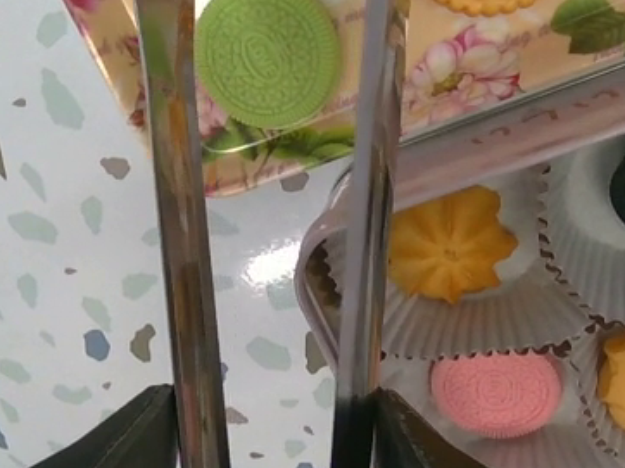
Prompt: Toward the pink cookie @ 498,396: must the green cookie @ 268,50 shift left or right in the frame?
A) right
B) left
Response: A

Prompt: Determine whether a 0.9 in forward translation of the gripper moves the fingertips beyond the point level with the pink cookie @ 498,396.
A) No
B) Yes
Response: A

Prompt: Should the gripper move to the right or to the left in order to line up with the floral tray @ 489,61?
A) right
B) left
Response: A

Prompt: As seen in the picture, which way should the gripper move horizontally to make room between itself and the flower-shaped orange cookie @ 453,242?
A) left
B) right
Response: A

